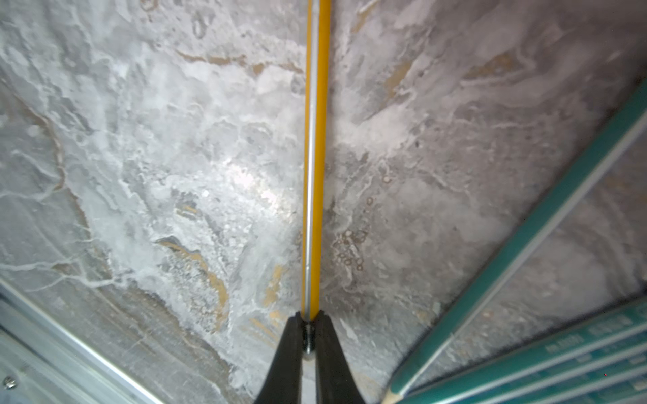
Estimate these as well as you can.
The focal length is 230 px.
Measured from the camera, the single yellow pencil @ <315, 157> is 79 millimetres away.
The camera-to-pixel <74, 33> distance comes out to 91 millimetres.
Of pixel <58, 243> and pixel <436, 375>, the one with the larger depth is pixel <58, 243>.
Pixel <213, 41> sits 82 millimetres from the camera.
